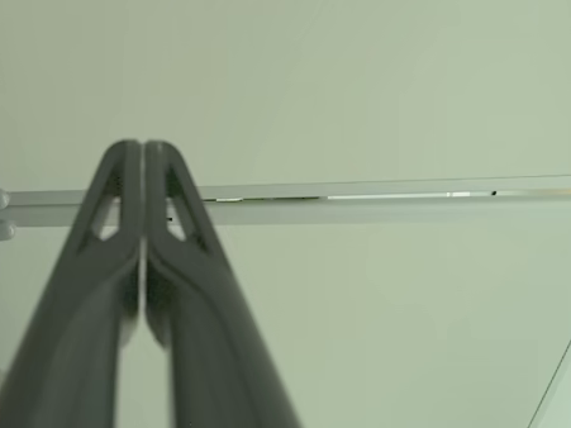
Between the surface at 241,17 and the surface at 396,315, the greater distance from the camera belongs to the surface at 396,315.
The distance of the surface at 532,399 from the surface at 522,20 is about 0.87 meters.
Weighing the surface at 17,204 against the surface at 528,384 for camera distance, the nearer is the surface at 17,204.
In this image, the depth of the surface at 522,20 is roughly 0.86 meters.
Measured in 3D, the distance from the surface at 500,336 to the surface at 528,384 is 0.17 meters.
